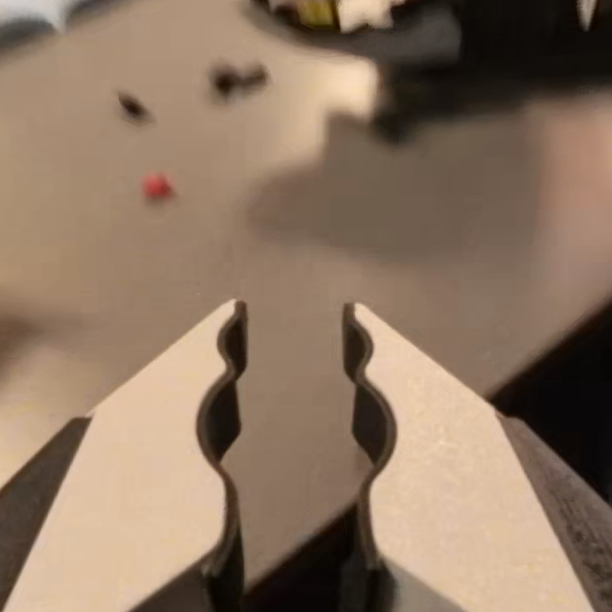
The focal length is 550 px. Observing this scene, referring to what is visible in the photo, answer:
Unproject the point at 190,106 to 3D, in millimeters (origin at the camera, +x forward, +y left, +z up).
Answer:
(339, 68, 116)

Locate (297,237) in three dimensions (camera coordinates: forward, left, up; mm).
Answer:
(265, 4, 31)

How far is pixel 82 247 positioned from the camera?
261 mm

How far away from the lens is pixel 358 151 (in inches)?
12.21

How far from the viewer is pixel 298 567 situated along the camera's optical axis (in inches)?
6.79

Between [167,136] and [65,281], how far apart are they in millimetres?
113

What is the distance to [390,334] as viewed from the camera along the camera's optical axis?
0.392 ft

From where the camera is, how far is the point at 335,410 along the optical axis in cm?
20.3

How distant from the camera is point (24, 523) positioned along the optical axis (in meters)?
0.072

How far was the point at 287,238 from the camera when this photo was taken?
0.870 feet

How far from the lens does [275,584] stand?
0.551ft

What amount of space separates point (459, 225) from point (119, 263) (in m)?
0.161

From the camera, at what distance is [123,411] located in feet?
0.310

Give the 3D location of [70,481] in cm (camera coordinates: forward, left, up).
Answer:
(7.9, 3.5, -2.6)
